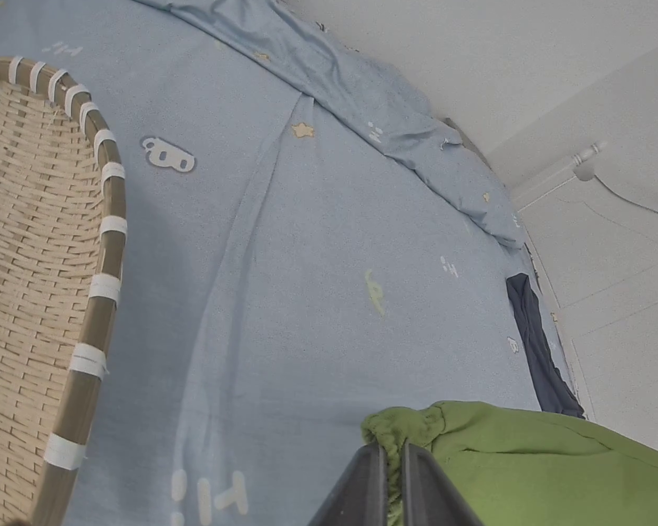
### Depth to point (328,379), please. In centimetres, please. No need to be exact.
around 20 centimetres

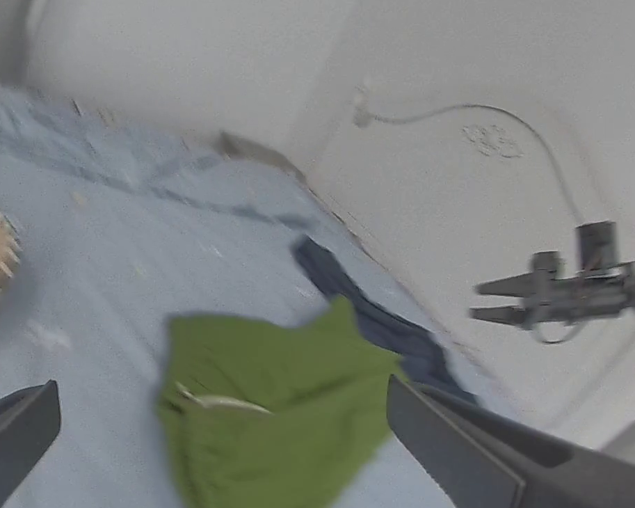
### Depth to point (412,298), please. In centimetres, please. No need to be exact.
around 116 centimetres

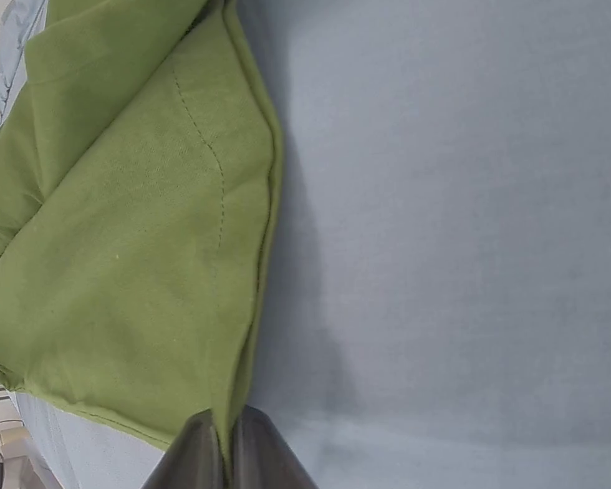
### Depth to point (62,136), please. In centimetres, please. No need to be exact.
around 12 centimetres

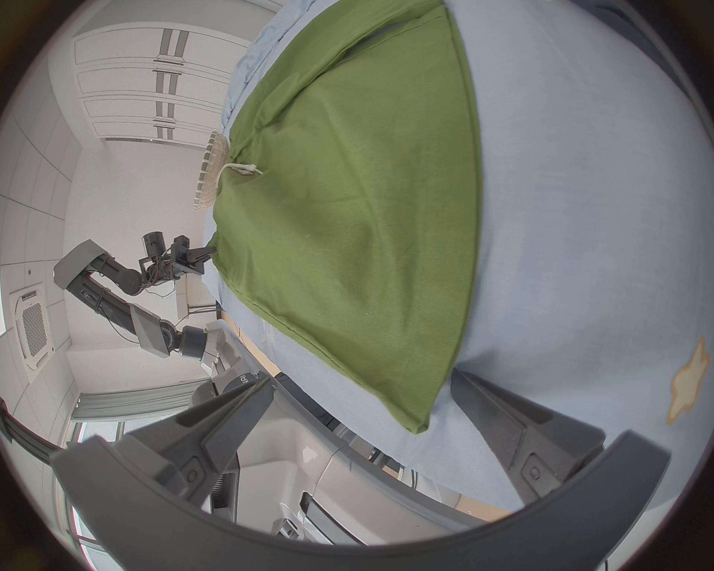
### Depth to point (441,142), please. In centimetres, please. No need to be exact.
around 7 centimetres

